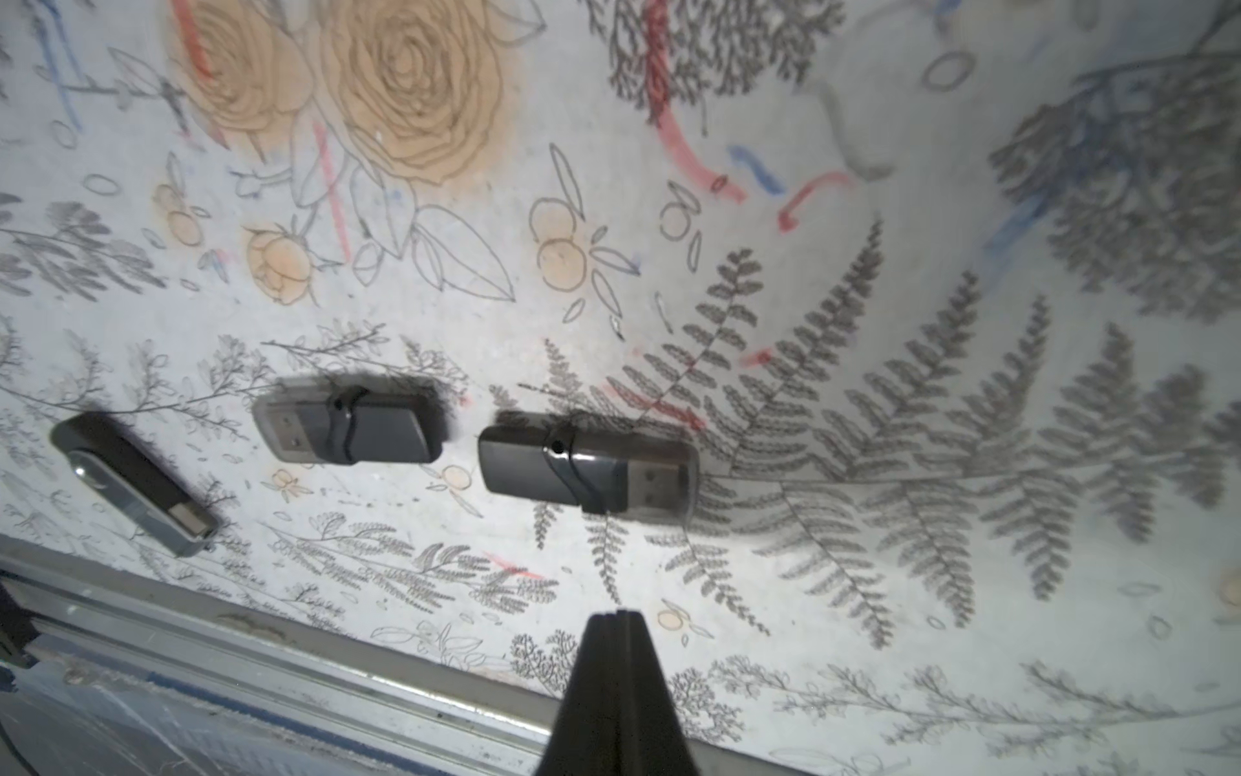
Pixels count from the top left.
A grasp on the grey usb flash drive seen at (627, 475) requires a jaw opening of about 0.7in.
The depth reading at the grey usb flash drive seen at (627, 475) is 4.0in.
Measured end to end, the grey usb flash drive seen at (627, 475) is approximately 2.1in.
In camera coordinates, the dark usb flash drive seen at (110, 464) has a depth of 5.6in.
